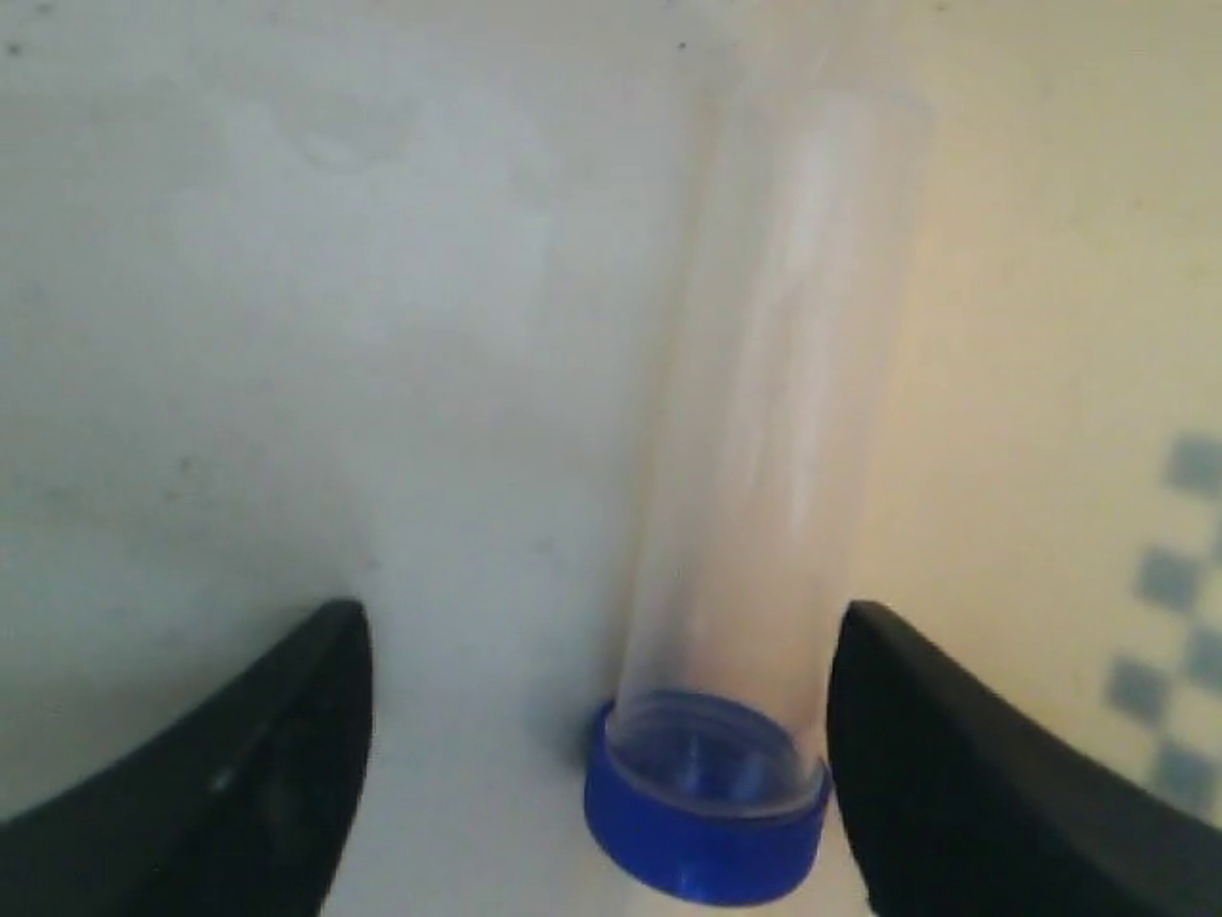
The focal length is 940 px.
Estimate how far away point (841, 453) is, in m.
0.13
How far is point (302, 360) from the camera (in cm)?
9.8
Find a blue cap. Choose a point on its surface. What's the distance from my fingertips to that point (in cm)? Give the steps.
Where the fingertips would meet: at (603, 668), depth: about 12.0 cm
Blue cap: at (722, 860), depth: about 10.9 cm
Forward = object depth - fingertip depth = 10.9 - 12.0 = -1.1 cm
Right of the fingertips: about 1.4 cm
Down from the fingertips: about 1.9 cm
Straight-line distance = sqrt(forward^2 + right^2 + down^2) = sqrt((-1.1)^2 + 1.4^2 + 1.9^2) = 2.6 cm
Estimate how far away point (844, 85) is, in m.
0.12
